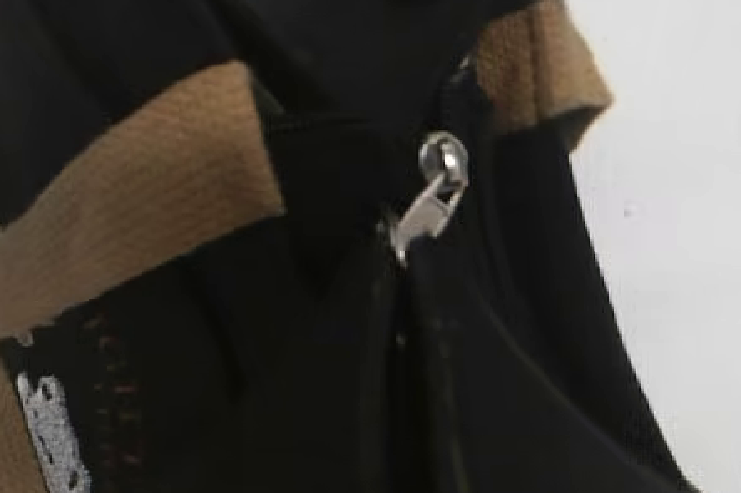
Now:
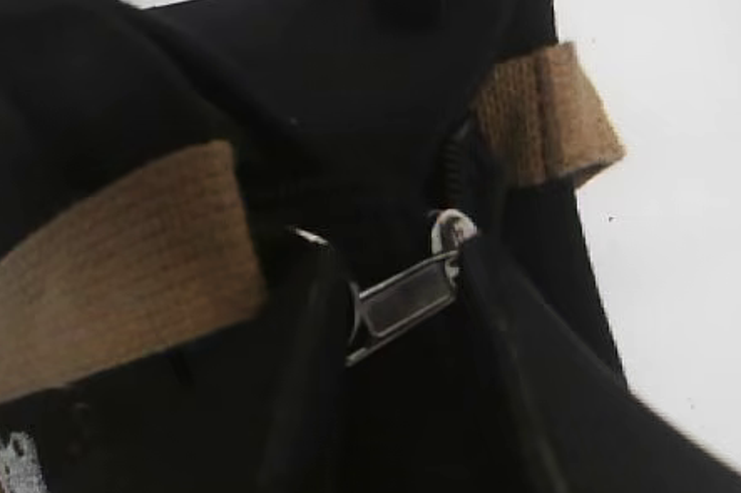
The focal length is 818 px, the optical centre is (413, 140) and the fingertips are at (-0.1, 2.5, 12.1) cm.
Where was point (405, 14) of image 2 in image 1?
out of view
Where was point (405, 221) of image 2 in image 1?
[399, 146]
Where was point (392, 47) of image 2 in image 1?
[403, 17]
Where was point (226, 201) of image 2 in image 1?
[244, 113]
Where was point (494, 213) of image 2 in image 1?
[484, 152]
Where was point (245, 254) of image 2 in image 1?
[261, 160]
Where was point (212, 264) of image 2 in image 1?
[232, 169]
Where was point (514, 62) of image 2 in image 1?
[509, 18]
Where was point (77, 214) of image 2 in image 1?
[110, 137]
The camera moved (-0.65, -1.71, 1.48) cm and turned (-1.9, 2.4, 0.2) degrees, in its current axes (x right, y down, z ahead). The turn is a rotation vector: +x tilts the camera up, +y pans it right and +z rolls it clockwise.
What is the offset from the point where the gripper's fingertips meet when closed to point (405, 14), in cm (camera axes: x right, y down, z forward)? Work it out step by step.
Same point in image 1: out of view, so can't triangulate
Depth ≈ 19.3 cm
Right of the camera = (x - centre x) × depth / focal length = (405 - 413) × 19.3 / 818 = -0.2 cm
Down from the camera = (y - centre y) × depth / focal length = (14 - 140) × 19.3 / 818 = -3.0 cm
Offset = (right, down, depth) - fingertips = (-0.2, -3.0, 19.3) - (-0.1, 2.5, 12.1) = (-0.1, -5.5, 7.2) cm
If I closed now, would that point be between the fingertips? no
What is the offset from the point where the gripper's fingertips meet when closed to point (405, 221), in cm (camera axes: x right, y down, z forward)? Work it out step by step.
Same point in image 1: (399, 146)
Lens distortion: small
Without the rotation = (399, 146) rotated by (1.9, -2.4, -0.2) degrees = (365, 119)
Disparity in y = 119 - 221 = -102 px
Pixels from centre = 119 - 140 = -21 px
Depth = (focal length × move down - pixels from centre × move ahead) / disparity = (818 × (-1.71) - (-21) × 1.48) / (-102) = (-1398.78 - (-31.08)) / (-102) = -1367.7 / (-102) = 13.4 cm
Right of the camera = (x - centre x) × depth / focal length = (405 - 413) × 13.4 / 818 = -0.1 cm
Down from the camera = (y - centre y) × depth / focal length = (221 - 140) × 13.4 / 818 = 1.3 cm
Offset = (right, down, depth) - fingertips = (-0.1, 1.3, 13.4) - (-0.1, 2.5, 12.1) = (0.0, -1.2, 1.3) cm
If I closed now, would that point be between the fingertips? no
